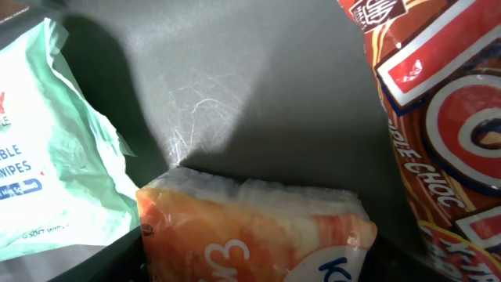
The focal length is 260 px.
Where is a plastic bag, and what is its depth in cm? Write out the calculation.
Position in the image: (258, 230)
Opposite edges: (142, 224), (373, 224)
Size in pixels = 373 − 142 = 231 px
Actual size ≈ 6.3 cm
Distance = focal length × actual size / size in pixels = 260 × 6.3 / 231 = 7.1 cm
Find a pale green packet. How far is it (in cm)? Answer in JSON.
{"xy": [68, 188], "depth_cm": 8.7}
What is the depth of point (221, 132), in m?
0.086
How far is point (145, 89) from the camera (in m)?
0.087
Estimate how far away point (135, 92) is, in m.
0.088
